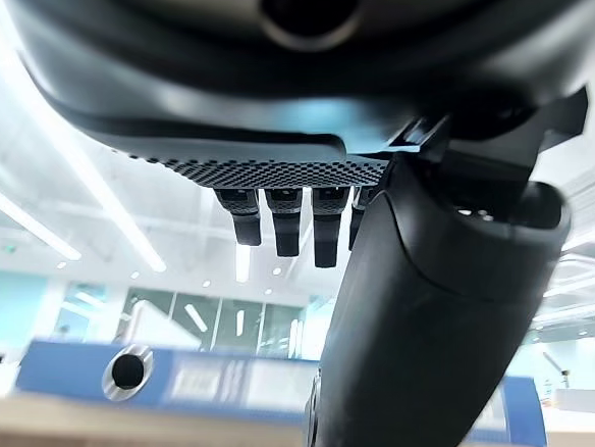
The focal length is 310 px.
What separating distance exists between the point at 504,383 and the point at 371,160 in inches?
10.57

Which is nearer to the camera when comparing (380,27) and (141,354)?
(380,27)

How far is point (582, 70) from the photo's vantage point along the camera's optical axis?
0.046 m

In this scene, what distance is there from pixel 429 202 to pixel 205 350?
18.6 centimetres

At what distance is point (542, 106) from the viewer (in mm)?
50

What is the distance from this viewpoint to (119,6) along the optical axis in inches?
1.66

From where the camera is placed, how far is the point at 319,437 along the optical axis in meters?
0.088

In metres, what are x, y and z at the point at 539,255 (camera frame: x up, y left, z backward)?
(-0.005, -0.040, -0.049)

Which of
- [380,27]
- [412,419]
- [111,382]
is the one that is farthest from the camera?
[111,382]

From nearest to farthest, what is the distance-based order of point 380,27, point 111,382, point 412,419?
1. point 380,27
2. point 412,419
3. point 111,382

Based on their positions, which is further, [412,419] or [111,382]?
[111,382]

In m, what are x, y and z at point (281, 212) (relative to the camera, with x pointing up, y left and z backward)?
(0.005, 0.008, -0.166)

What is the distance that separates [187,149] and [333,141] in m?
0.030

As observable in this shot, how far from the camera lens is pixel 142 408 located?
196 millimetres

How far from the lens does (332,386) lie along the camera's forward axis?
0.257 feet

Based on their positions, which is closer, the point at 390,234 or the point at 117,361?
the point at 390,234

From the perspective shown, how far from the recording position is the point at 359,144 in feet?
0.204

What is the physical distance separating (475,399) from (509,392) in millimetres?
243

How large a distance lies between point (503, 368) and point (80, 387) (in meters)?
0.238

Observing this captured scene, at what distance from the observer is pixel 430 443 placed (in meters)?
0.067

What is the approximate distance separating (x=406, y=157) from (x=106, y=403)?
0.773ft

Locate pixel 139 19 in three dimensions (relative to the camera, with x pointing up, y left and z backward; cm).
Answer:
(2.7, 2.1, -4.4)

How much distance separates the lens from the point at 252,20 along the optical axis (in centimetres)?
4.3
